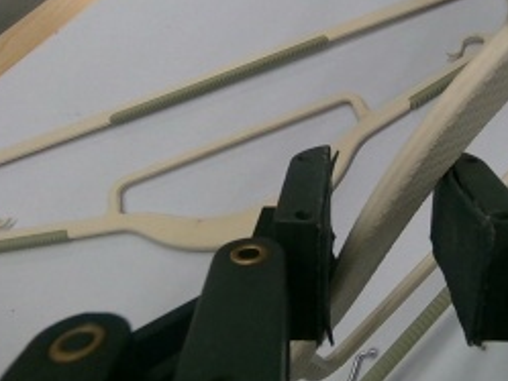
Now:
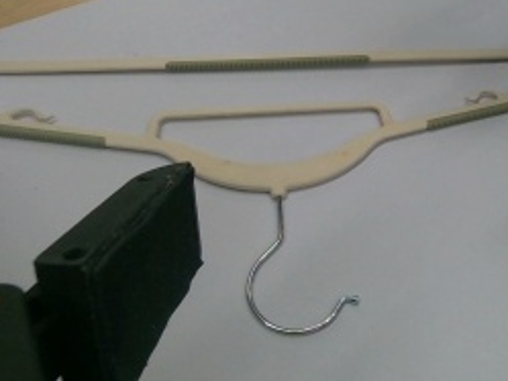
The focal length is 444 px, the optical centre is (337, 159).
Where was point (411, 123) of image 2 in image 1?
[391, 107]
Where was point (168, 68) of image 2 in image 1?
[113, 121]
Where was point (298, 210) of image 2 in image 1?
hidden
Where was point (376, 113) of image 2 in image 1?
[349, 105]
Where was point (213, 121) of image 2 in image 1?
[174, 172]
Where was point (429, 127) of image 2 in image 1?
[412, 105]
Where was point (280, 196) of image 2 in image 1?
hidden
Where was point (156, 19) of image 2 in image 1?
[89, 63]
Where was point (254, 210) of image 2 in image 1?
hidden
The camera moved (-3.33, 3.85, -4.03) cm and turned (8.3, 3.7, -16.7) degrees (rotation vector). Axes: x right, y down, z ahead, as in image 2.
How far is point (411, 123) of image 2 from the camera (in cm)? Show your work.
Match in image 1: (391, 107)
Lens distortion: small
Corrected for the turn = (391, 107) rotated by (-8.3, -3.7, 16.7) degrees = (366, 184)
Disparity in y = 184 - 123 = 61 px
Pixels from centre = 184 - 159 = 25 px
Depth = (focal length · move down - pixels from centre · move ahead) / disparity = (444 · 3.85 - 25 · (-4.03)) / 61 = (1709.4 - (-100.75)) / 61 = 1810.15 / 61 = 29.7 cm
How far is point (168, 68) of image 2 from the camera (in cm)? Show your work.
Match in image 1: (113, 121)
Lens distortion: small
Corrected for the turn = (113, 121) rotated by (-8.3, -3.7, 16.7) degrees = (91, 116)
Disparity in x = 91 - 168 = -77 px
Pixels from centre = 91 - 337 = -246 px
Depth = (focal length · move right - pixels from centre · move ahead) / disparity = (444 · (-3.33) - (-246) · (-4.03)) / (-77) = (-1478.52 - 991.38) / (-77) = -2469.9 / (-77) = 32.1 cm
